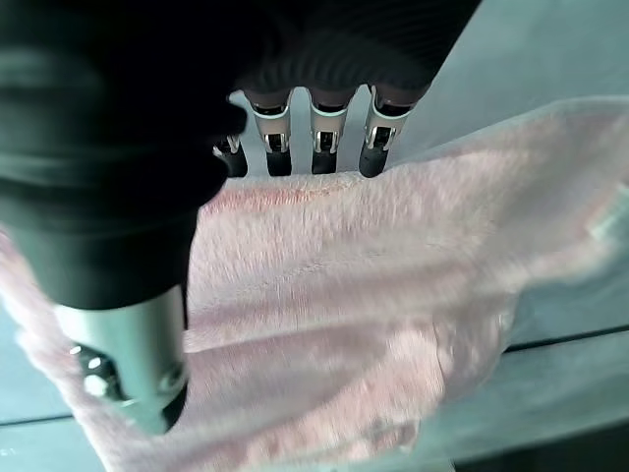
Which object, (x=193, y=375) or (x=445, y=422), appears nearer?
(x=193, y=375)

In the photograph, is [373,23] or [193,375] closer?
[373,23]

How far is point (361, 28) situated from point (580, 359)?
501 millimetres

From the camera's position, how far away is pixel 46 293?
0.203 feet

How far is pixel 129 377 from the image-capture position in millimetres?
73

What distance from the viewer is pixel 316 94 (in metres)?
0.106

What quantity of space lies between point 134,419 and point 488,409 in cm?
47.9

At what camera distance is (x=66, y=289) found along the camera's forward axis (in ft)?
0.195

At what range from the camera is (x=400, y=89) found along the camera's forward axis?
9.1 centimetres

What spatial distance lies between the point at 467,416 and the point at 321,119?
446 millimetres

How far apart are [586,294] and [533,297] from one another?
0.062m

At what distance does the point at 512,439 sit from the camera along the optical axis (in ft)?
1.504

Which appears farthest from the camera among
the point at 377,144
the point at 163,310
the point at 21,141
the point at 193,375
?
the point at 193,375

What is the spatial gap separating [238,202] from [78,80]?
0.558 feet

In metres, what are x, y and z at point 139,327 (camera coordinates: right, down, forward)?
(-0.035, 0.017, 0.069)

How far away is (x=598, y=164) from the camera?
0.238 metres

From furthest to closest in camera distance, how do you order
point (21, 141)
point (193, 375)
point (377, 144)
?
1. point (193, 375)
2. point (377, 144)
3. point (21, 141)

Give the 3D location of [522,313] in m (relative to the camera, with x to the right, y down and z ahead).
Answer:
(0.241, 0.067, 0.336)

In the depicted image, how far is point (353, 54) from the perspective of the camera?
72mm

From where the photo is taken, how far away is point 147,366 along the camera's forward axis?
74 mm

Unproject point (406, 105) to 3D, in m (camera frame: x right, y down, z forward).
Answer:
(0.038, -0.052, 0.111)

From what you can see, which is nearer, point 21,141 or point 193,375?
point 21,141

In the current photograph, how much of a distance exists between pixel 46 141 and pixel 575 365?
54.3 centimetres
